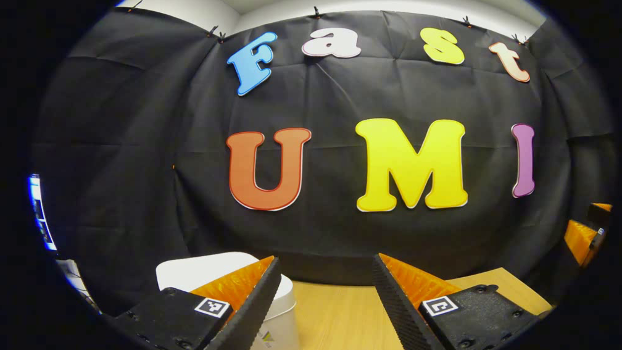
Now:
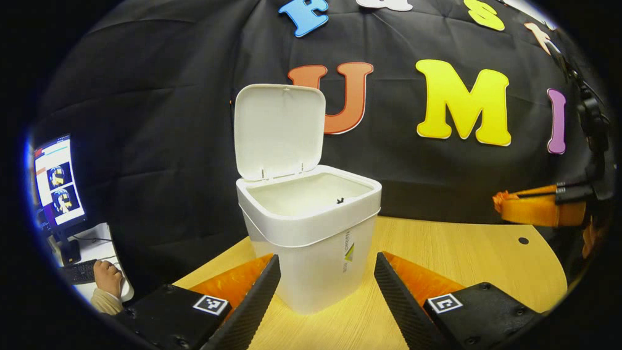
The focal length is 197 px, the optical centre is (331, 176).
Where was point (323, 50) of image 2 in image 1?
[262, 112]
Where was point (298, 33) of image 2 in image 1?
[240, 91]
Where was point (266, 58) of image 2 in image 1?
[208, 120]
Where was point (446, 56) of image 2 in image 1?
[391, 111]
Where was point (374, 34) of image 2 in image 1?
[315, 90]
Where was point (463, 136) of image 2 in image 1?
[411, 205]
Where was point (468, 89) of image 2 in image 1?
[416, 149]
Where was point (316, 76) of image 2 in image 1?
[253, 145]
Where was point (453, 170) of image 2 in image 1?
[402, 241]
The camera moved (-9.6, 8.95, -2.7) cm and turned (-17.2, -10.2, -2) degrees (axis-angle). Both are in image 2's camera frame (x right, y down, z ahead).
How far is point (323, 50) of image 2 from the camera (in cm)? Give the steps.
Same point in image 1: (262, 112)
Lens distortion: too large to triangulate
Depth by eye ≈ 59.2 cm
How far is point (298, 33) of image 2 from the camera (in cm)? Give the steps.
Same point in image 1: (240, 91)
Lens distortion: too large to triangulate
Depth by eye ≈ 59.3 cm
